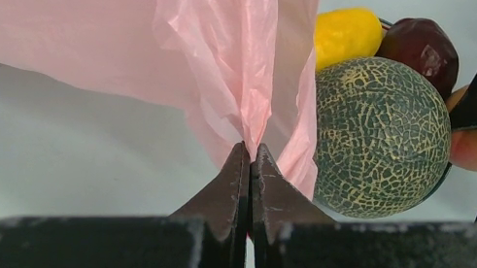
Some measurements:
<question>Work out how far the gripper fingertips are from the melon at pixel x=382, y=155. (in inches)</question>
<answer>approx. 4.7 inches</answer>
